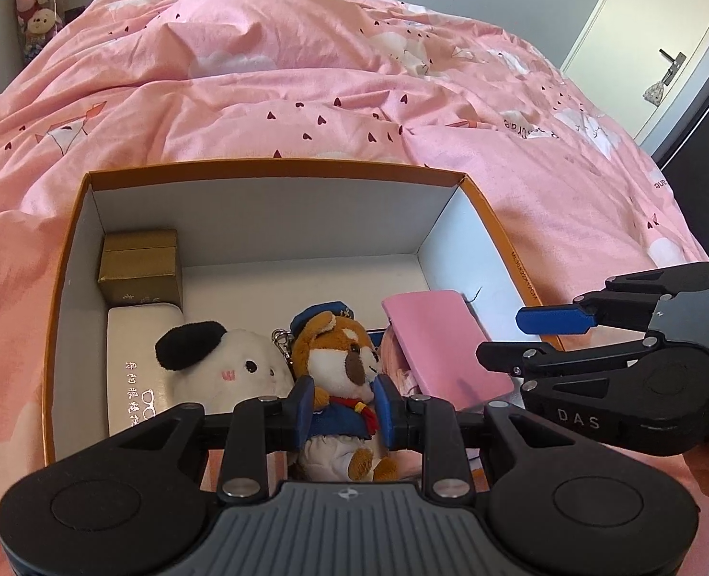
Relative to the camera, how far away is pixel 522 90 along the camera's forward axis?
2.340 feet

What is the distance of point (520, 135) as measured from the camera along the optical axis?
587 mm

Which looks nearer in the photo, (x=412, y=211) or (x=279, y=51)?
(x=412, y=211)

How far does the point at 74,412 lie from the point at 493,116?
0.673 metres

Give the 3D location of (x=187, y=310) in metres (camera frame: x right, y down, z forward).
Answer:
(-0.137, 0.018, 0.271)

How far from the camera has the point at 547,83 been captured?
85.0 cm

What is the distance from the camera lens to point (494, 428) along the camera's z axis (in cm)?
8.4

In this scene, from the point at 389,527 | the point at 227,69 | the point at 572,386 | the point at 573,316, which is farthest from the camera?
the point at 227,69

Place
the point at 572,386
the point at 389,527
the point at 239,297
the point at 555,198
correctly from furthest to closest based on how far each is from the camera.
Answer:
the point at 555,198, the point at 239,297, the point at 572,386, the point at 389,527

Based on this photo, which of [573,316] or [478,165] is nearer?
[573,316]

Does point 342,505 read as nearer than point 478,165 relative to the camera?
Yes

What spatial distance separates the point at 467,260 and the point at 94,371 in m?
0.304

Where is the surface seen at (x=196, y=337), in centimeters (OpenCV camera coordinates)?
(-8.8, 2.7, 18.3)

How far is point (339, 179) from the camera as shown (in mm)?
262

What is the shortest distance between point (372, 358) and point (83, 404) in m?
0.188

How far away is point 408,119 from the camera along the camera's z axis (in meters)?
0.461

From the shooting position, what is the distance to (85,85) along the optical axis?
1.096ft

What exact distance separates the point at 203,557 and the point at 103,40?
2.710 ft

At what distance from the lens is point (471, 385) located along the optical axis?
0.251 metres

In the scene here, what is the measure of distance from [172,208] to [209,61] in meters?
0.377

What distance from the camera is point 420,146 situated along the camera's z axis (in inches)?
16.10

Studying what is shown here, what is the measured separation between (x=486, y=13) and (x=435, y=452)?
7.685ft

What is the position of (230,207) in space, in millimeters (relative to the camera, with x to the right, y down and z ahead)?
(-92, -60, 251)
